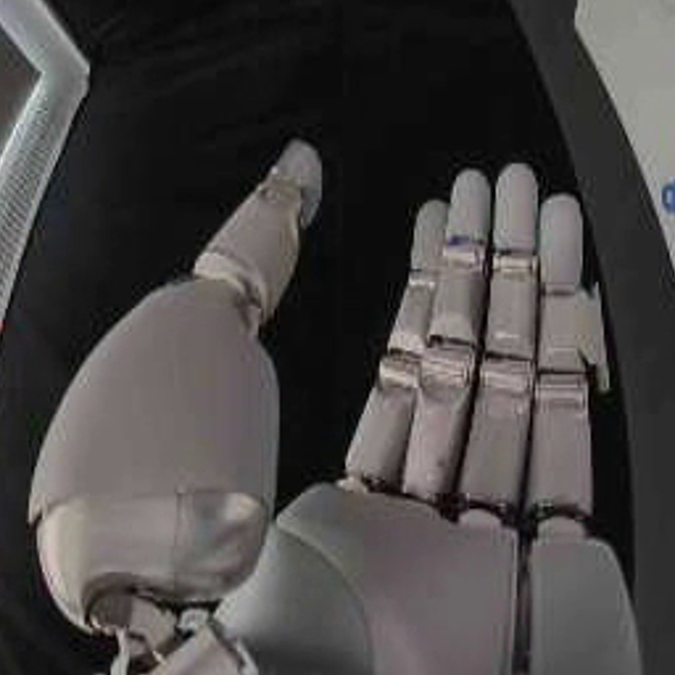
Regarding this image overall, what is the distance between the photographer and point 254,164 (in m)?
0.86

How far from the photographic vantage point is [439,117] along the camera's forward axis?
2.415 ft

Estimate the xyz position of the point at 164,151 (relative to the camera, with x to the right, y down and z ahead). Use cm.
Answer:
(-54.7, -46.0, 99.2)

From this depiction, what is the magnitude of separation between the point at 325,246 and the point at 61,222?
1.11 meters

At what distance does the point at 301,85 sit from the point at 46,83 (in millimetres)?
1356

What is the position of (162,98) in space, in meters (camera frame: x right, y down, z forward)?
(-0.630, -0.671, 1.074)

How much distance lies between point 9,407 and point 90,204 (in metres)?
0.68

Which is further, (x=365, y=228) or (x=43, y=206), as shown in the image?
(x=43, y=206)

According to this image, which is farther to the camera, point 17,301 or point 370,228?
point 17,301

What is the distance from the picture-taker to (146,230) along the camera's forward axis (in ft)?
3.06

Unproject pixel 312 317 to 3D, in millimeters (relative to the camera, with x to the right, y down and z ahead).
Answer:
(-47, -29, 671)

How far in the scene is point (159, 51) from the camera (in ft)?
3.85

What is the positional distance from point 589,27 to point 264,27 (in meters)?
1.07

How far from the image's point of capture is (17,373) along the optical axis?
992mm

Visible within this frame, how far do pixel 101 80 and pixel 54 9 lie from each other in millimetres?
424

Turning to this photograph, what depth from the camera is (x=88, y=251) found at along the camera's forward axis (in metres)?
1.00

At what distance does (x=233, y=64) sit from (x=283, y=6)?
0.25 meters

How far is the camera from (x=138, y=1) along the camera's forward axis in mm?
1100

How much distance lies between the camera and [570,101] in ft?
1.03

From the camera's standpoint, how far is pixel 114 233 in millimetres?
975
